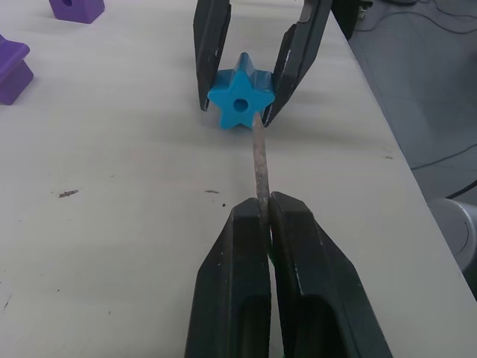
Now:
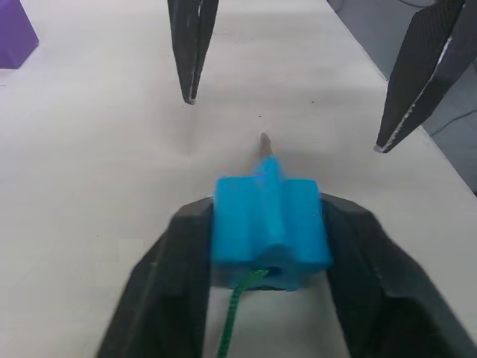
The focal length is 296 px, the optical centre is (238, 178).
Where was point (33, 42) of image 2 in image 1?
[101, 7]
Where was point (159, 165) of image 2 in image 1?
[178, 84]
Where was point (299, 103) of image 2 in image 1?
hidden
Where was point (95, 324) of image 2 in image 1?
[129, 151]
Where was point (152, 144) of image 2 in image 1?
[175, 73]
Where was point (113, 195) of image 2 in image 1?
[147, 96]
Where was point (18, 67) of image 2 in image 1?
[90, 22]
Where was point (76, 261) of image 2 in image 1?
[121, 123]
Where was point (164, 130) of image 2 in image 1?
[184, 67]
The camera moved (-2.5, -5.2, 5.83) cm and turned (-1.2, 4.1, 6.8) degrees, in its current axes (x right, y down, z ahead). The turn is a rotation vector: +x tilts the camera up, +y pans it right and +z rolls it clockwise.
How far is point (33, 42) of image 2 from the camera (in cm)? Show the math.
In image 1: (101, 7)
Lens distortion: small
With the camera's turn undone = (101, 7) rotated by (1.2, -4.1, -6.8) degrees = (51, 11)
Disparity in y = 11 − 42 = -31 px
Pixels from centre = 11 − 178 = -167 px
Depth = (focal length × move down − pixels from centre × move ahead) ÷ disparity = (296 × (-5.2) − (-167) × 5.83) ÷ (-31) = (-1539.2 − (-973.61)) ÷ (-31) = -565.59 ÷ (-31) = 18.2 cm
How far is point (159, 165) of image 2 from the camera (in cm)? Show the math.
In image 1: (178, 84)
Lens distortion: small
With the camera's turn undone = (178, 84) rotated by (1.2, -4.1, -6.8) degrees = (144, 85)
Disparity in y = 85 − 165 = -80 px
Pixels from centre = 85 − 178 = -93 px
Depth = (focal length × move down − pixels from centre × move ahead) ÷ disparity = (296 × (-5.2) − (-93) × 5.83) ÷ (-80) = (-1539.2 − (-542.19)) ÷ (-80) = -997.01 ÷ (-80) = 12.5 cm
